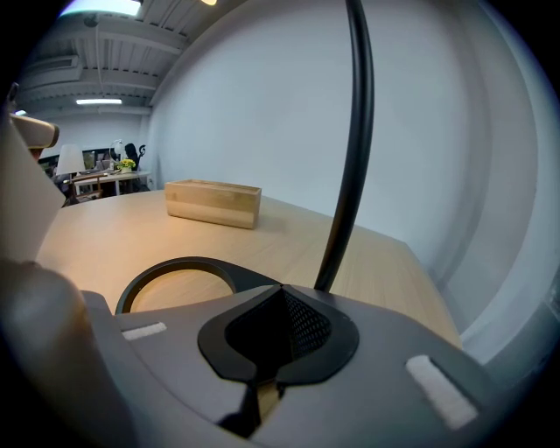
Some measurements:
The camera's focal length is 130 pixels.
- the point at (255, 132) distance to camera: 67 cm
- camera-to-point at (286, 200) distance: 67 cm
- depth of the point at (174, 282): 14 cm
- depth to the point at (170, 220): 27 cm
